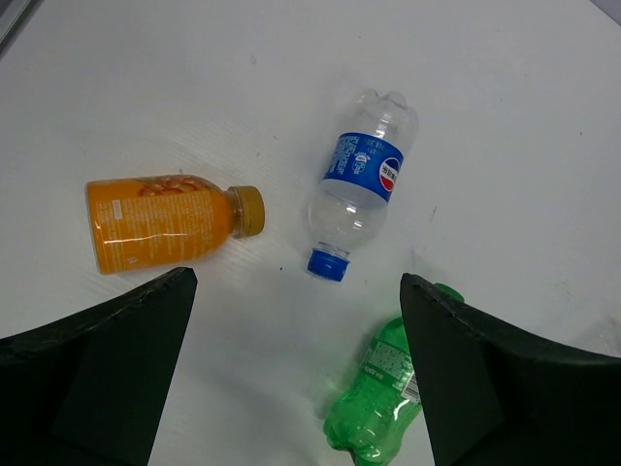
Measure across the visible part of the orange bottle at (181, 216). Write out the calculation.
Physical size ≈ 11.5 cm
Opposite edges: (91, 229), (264, 206)
Size in the image = √((264 - 91)² + (229 - 206)²) = 175 px
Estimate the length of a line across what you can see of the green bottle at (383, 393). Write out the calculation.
Physical size ≈ 5.6 cm
Opposite edges: (354, 376), (417, 415)
Size in the image = √((417 - 354)² + (415 - 376)²) = 74 px
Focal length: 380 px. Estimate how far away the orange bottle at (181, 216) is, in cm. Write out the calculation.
Distance from the camera = focal length · physical size / size in the image = 380 · 11.5 / 175 = 25.0 cm
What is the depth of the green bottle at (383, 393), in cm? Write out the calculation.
Distance from the camera = focal length · physical size / size in the image = 380 · 5.6 / 74 = 28.8 cm
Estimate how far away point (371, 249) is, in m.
0.34
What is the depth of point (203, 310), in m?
0.31
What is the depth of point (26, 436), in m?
0.07
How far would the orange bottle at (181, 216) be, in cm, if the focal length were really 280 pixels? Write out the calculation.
Distance from the camera = focal length · physical size / size in the image = 280 · 11.5 / 175 = 18.4 cm
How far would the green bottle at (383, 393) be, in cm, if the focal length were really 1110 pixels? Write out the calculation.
Distance from the camera = focal length · physical size / size in the image = 1110 · 5.6 / 74 = 84.0 cm
